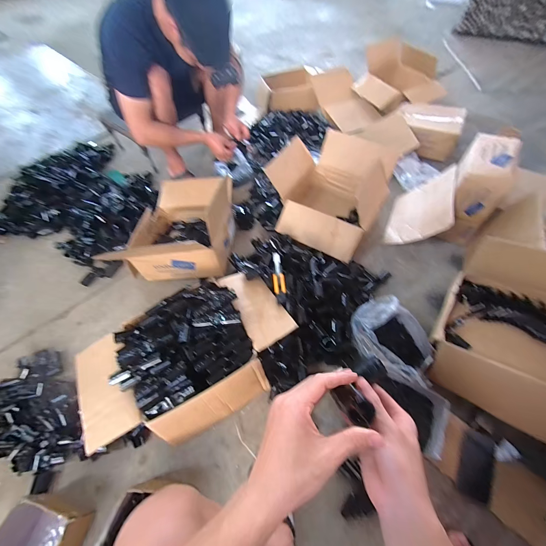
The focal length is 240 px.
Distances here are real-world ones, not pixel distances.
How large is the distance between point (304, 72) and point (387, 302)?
5.948ft

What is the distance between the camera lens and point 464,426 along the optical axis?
2.108 ft

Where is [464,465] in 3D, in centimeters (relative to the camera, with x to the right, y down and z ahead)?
(47.9, 48.1, 61.1)

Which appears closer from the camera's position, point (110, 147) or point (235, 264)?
point (235, 264)

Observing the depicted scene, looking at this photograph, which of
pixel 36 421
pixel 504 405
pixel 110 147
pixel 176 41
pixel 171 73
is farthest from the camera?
pixel 110 147

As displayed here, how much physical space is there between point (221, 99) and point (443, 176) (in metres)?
1.082

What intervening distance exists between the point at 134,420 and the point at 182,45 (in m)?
1.136

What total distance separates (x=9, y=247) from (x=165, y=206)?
2.314 feet

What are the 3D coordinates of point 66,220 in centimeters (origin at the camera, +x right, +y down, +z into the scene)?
(-95.4, -24.2, 113.2)

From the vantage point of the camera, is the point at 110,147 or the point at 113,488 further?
the point at 110,147

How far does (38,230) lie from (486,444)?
180.2cm

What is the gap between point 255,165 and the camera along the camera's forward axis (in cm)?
134.0

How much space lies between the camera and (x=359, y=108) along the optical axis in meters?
1.663

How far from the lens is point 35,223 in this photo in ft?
3.670

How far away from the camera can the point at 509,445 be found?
0.614m

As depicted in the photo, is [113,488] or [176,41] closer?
[113,488]

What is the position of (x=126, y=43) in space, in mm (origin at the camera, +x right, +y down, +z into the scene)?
(-516, -808, 862)

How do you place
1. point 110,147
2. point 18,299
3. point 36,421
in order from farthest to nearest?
point 110,147
point 18,299
point 36,421

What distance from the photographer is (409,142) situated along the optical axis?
123.1cm

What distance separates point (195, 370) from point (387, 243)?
0.866m

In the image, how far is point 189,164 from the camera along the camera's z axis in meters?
1.391

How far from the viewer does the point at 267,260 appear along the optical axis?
83.1cm

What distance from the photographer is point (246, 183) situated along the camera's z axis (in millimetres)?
1236
